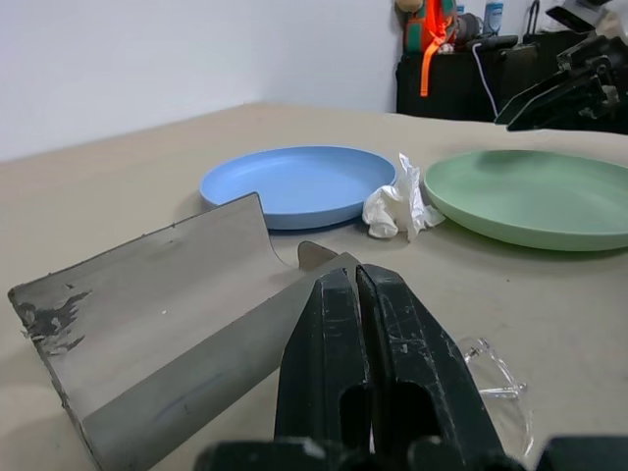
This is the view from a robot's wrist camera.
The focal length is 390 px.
The range from the camera to the case @ (177, 293) is 24 centimetres.
Measured from the camera, point (470, 244) is 29 centimetres away.
The camera is separated from point (582, 305) by 22 centimetres.
As for point (504, 293) and point (625, 200), the farther away is point (625, 200).
